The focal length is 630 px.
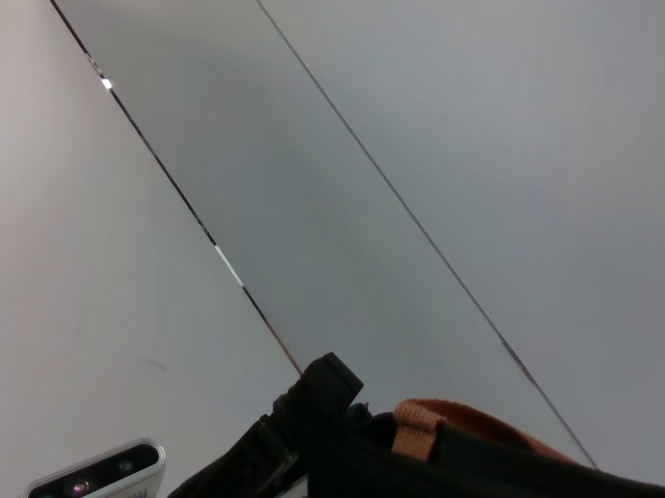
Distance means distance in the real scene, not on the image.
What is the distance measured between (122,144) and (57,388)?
1.288 ft

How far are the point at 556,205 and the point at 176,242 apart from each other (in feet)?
2.02

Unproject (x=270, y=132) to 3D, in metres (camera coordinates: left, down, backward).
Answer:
(0.084, -0.145, -0.769)

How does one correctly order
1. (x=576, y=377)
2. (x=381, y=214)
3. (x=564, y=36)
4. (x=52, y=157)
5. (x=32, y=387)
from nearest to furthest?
(x=564, y=36) < (x=576, y=377) < (x=381, y=214) < (x=32, y=387) < (x=52, y=157)

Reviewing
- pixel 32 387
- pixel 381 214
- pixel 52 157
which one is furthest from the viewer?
pixel 52 157

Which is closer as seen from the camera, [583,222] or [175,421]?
[583,222]

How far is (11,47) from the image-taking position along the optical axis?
3.270 ft

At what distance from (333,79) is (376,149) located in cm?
8.7

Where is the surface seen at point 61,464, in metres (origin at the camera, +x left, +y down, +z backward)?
(0.345, 0.266, -0.790)

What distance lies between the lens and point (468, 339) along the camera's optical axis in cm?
65.9

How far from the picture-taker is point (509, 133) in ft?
1.73

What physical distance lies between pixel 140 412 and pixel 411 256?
437 millimetres

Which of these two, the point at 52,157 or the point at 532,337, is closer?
the point at 532,337

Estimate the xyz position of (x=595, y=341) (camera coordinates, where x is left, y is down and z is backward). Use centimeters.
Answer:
(-22.1, 7.9, -54.7)

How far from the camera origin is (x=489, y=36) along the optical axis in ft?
1.66

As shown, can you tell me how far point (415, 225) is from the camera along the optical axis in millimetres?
651

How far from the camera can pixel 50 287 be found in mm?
865

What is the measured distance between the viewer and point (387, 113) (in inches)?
24.36

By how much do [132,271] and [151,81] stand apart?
0.28m

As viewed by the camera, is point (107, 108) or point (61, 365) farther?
point (107, 108)

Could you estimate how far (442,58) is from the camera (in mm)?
547

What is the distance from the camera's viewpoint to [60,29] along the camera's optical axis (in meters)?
1.04

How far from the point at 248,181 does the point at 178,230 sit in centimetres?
19.3
